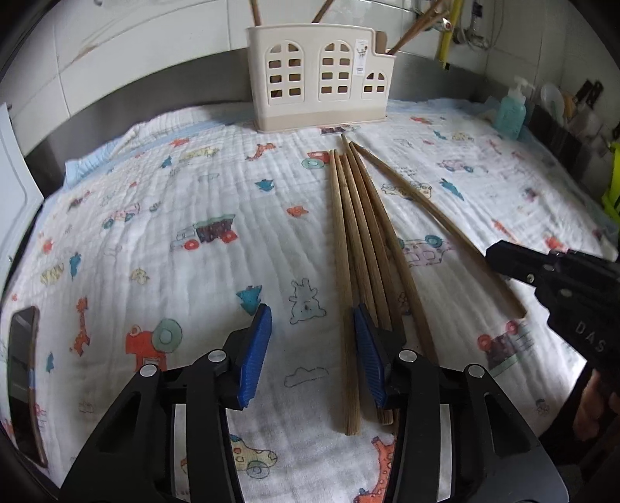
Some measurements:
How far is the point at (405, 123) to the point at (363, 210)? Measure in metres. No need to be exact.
0.24 m
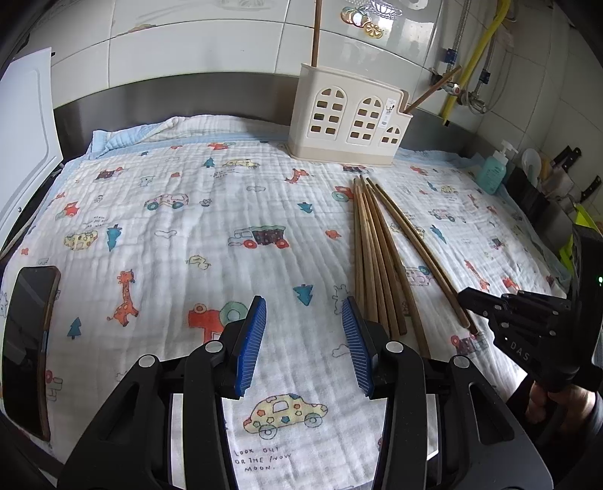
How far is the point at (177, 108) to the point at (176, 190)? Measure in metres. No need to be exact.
0.21 m
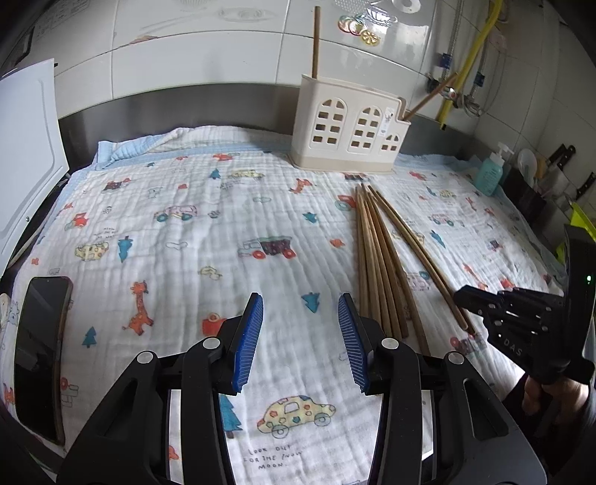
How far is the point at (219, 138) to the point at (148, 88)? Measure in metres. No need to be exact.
0.19 m
